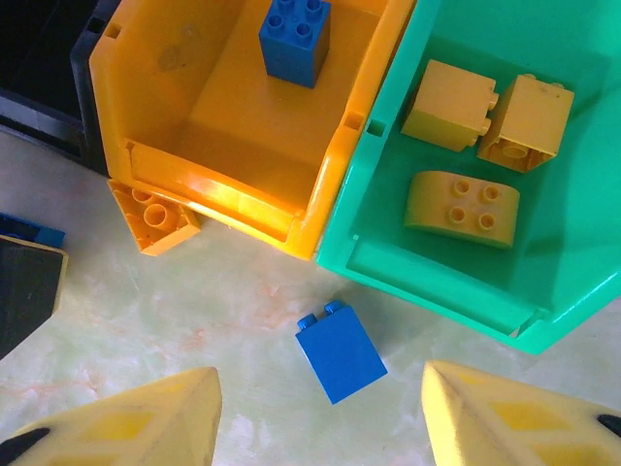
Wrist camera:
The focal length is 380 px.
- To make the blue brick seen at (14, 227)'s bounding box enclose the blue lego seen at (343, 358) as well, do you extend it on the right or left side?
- Right.
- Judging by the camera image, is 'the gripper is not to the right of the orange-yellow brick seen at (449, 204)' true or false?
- True.
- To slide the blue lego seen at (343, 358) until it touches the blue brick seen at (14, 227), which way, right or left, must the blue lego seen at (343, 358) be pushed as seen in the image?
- Left.
